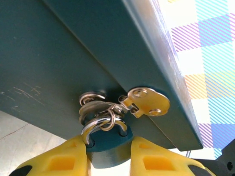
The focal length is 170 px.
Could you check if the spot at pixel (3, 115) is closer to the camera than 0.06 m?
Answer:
no
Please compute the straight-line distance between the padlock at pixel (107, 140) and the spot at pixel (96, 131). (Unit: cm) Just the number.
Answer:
0.7
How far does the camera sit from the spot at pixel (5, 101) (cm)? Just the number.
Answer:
8.2
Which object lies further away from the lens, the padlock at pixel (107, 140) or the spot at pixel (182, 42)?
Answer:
spot at pixel (182, 42)
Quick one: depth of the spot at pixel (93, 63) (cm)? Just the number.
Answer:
6.0
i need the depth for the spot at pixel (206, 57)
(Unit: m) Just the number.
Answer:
0.588
